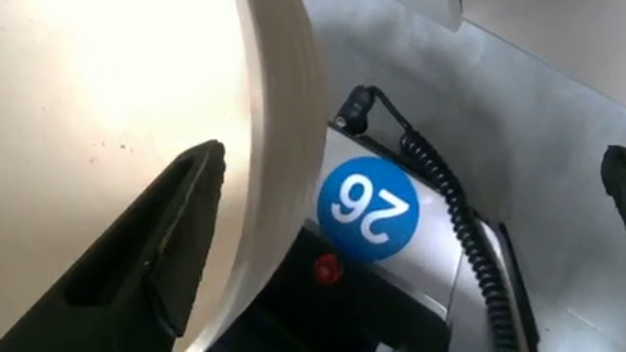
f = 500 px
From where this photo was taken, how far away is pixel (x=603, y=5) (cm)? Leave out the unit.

43.2

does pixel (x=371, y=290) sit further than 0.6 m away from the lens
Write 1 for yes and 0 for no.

0

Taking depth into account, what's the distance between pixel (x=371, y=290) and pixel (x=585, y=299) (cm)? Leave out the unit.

33.2

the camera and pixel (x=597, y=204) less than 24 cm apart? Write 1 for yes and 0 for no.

0

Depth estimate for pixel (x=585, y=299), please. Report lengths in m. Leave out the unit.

0.609

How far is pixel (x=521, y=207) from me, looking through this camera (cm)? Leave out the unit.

63.0

